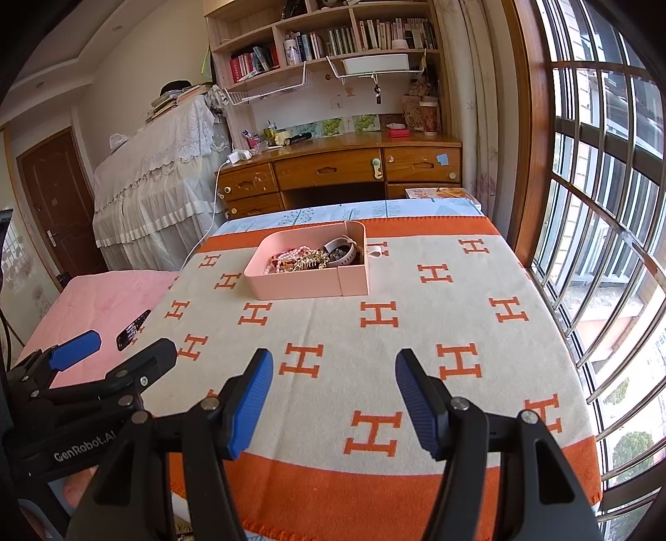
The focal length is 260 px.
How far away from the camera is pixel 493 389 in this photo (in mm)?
202

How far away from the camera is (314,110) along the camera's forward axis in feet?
4.205

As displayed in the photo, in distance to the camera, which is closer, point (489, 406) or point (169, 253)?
point (489, 406)

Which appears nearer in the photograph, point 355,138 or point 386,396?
point 386,396

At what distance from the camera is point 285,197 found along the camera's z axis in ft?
3.857

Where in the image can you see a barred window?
(603, 207)

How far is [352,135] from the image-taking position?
1238mm

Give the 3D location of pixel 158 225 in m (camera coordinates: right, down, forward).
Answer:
(-1.081, -0.380, 1.269)

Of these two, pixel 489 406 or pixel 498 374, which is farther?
pixel 498 374

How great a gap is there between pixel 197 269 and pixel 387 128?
4.417 feet

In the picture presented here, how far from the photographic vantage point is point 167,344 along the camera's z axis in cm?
12.5

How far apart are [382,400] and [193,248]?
4.806ft

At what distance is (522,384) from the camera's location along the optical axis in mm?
195

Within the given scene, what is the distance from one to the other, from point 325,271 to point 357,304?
6.0 centimetres

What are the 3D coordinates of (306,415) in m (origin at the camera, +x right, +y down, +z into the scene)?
(-0.026, 0.125, 0.225)

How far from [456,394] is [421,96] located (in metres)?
1.441

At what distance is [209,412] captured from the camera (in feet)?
0.230

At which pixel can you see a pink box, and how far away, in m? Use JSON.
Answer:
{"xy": [308, 286], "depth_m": 0.345}

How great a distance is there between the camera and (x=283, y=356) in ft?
0.941
